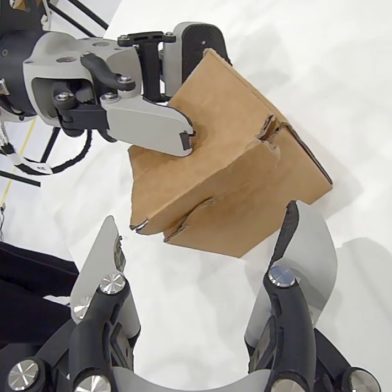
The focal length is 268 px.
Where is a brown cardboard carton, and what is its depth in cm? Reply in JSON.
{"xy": [228, 180], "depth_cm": 12.5}
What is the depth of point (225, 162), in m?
0.116
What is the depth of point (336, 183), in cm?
16.4
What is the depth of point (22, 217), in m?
2.293
